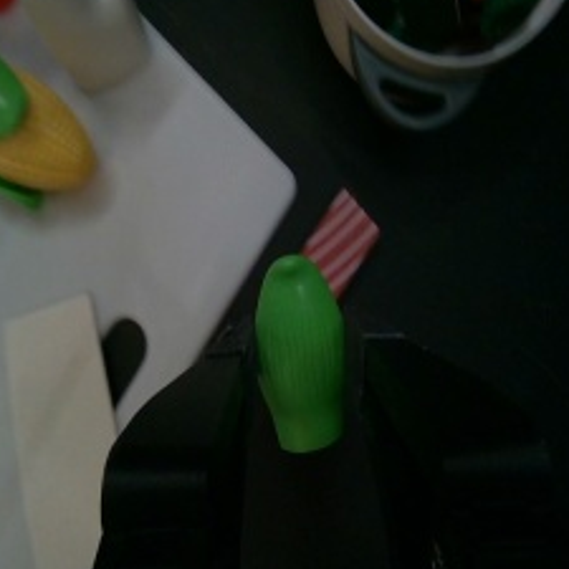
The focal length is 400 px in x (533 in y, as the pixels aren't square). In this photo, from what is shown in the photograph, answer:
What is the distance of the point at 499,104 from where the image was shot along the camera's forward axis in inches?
7.82

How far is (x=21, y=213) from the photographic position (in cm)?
19.0

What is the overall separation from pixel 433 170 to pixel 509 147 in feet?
0.13

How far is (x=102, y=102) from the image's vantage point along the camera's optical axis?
194 millimetres

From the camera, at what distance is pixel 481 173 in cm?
19.7

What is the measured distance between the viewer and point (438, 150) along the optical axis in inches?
7.76

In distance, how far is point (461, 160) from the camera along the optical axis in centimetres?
19.7

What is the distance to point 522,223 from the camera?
19.6 centimetres

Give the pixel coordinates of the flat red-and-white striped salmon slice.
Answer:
(340, 233)

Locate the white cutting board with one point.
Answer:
(132, 241)

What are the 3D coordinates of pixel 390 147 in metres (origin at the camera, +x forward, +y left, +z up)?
(0.197, -0.053, 0.051)

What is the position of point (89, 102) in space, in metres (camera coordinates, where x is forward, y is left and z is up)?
(0.194, 0.097, 0.068)

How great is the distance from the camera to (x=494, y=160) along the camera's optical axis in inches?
7.77
